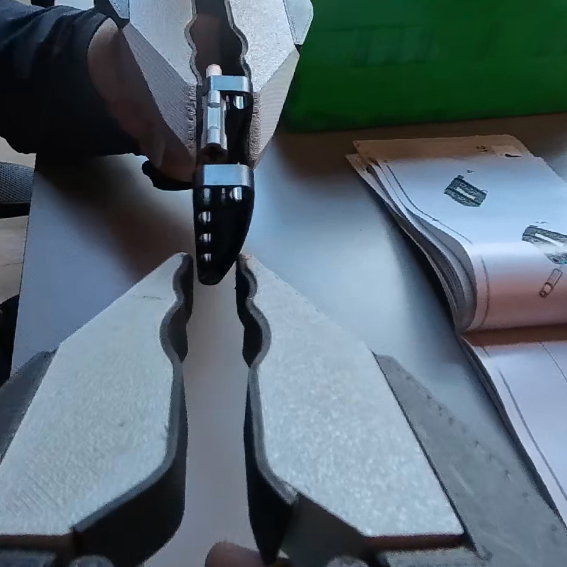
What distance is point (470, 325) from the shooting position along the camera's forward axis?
0.834 ft

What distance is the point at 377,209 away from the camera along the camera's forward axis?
13.32 inches

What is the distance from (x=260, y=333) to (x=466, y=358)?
183 mm

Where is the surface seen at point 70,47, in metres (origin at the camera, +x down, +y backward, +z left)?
(-0.144, -0.294, 0.134)

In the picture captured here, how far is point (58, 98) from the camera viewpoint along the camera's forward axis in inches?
12.09

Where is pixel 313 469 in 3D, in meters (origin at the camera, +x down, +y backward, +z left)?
(0.028, -0.073, -0.004)

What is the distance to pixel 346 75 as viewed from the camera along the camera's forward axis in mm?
368

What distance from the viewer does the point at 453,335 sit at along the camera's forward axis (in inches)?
10.50

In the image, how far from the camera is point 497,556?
0.065 m

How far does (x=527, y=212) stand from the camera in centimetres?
33.0

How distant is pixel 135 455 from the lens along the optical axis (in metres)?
0.071
